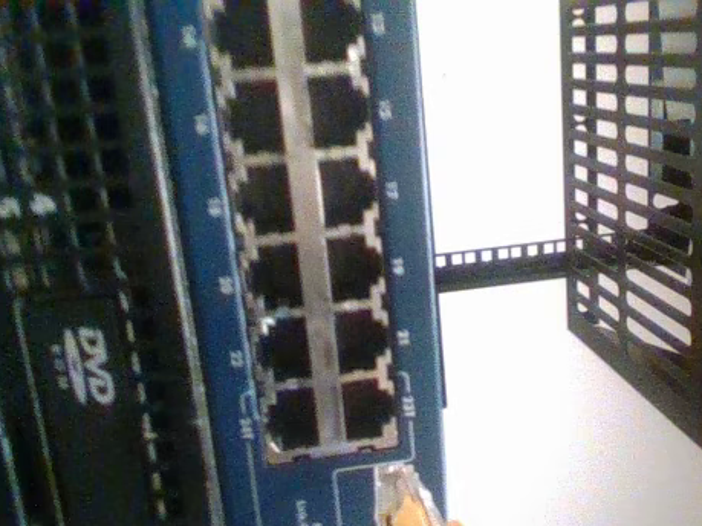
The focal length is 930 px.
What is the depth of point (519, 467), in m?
2.83
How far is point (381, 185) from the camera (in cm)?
16.6
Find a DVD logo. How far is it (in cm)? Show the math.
Pixel: (91, 381)
Edges: (80, 327), (95, 401)
Apparent size = sqrt((95 - 80)^2 + (401 - 327)^2) = 76 px
Real size ≈ 1.3 cm
Depth = focal length * real size / apparent size = 930 * 1.3 / 76 = 15.9 cm
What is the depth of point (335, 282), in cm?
17.0
